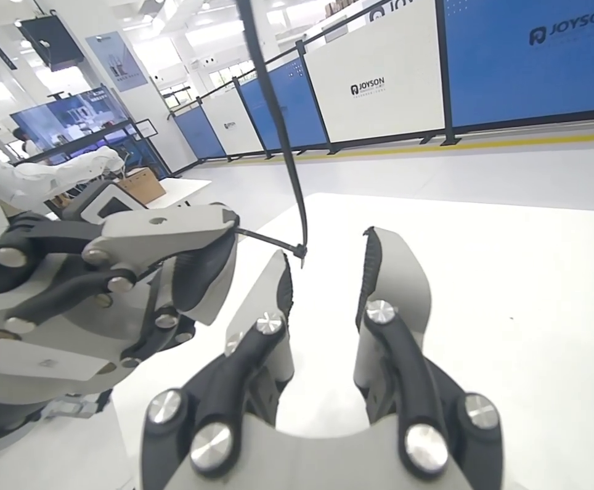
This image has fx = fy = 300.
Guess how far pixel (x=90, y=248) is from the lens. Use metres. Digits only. 0.109
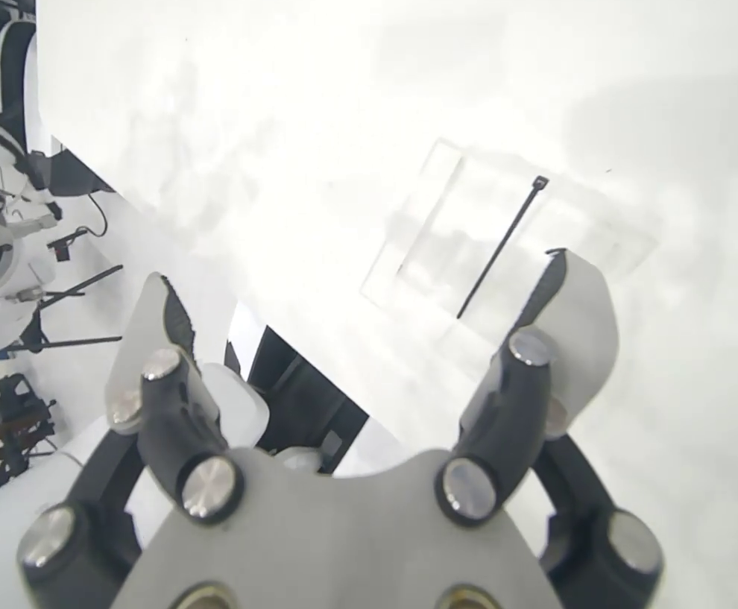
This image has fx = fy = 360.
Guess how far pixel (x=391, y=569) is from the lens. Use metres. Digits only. 0.055
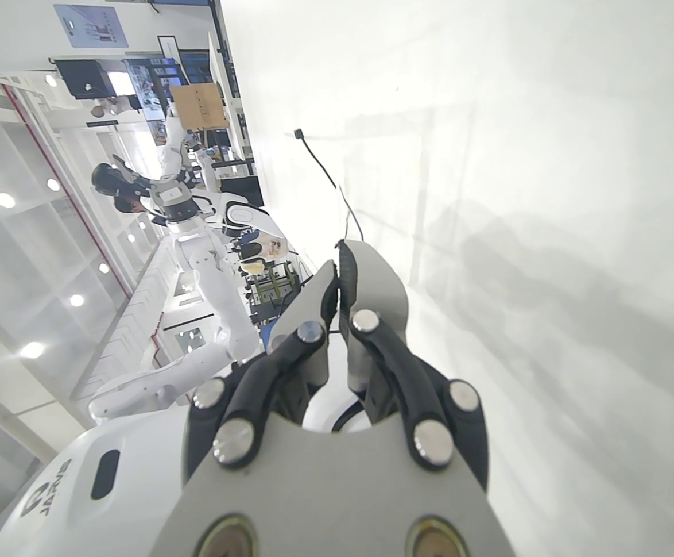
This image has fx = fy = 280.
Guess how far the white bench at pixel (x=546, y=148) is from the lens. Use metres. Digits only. 0.074
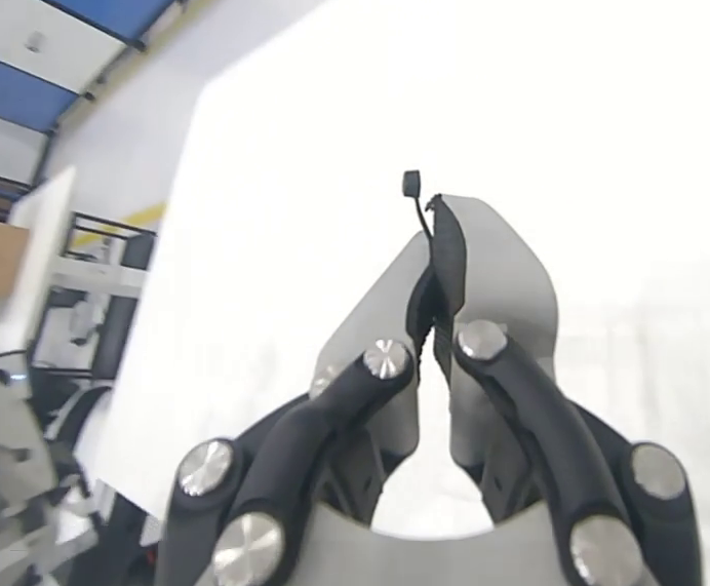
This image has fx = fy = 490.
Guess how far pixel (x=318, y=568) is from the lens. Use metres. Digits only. 0.062
